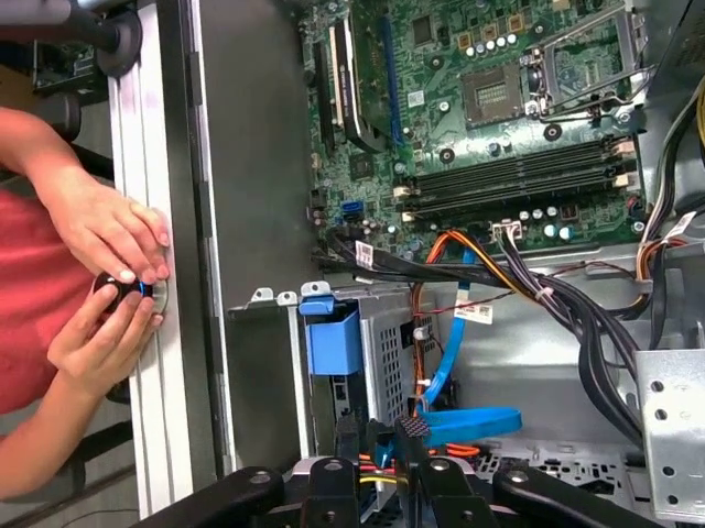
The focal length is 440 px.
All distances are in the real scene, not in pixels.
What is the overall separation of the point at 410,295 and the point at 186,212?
5.89 inches

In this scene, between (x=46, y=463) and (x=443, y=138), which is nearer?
(x=443, y=138)

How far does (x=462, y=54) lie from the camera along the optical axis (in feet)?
1.091

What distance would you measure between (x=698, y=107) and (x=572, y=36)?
0.094 metres

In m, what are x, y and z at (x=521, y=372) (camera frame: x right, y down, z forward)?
(0.130, 0.078, 0.329)

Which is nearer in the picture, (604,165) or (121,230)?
(604,165)

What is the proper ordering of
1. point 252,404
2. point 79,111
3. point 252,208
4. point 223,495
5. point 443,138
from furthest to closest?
point 79,111, point 443,138, point 252,208, point 252,404, point 223,495

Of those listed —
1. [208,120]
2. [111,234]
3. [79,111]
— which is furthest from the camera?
[79,111]

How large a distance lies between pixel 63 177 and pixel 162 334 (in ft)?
0.728

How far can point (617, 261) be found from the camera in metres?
0.292

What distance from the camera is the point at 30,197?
68.2 centimetres

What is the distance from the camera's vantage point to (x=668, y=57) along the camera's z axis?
238mm

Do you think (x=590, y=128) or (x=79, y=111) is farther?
(x=79, y=111)

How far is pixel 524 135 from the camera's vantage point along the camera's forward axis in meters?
0.313

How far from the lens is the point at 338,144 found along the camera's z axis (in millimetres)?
380

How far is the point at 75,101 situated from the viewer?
0.720 metres

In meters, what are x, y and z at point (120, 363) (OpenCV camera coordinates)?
(-0.251, 0.104, 0.476)

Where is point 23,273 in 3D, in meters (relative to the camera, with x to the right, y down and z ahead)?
(-0.466, 0.006, 0.618)

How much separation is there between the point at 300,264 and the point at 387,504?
186mm

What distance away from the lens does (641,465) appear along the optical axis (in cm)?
28.0

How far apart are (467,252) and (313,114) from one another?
0.196m

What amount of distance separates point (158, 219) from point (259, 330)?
0.270 m

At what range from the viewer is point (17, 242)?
623mm
